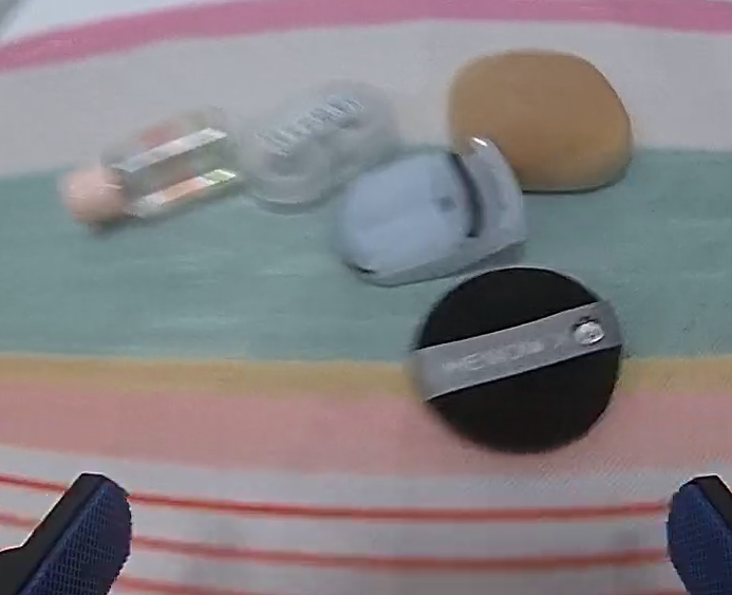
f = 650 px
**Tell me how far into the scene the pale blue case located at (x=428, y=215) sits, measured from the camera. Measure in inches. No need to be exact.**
7 inches.

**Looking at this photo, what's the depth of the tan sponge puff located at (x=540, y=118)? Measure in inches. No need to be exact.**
8 inches.

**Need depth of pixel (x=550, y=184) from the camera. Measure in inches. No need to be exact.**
8 inches.

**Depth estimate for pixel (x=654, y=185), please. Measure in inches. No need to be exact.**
8 inches.

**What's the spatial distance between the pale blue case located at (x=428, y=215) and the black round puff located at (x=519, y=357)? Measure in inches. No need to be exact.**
2 inches.

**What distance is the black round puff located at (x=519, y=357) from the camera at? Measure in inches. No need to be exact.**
6 inches.

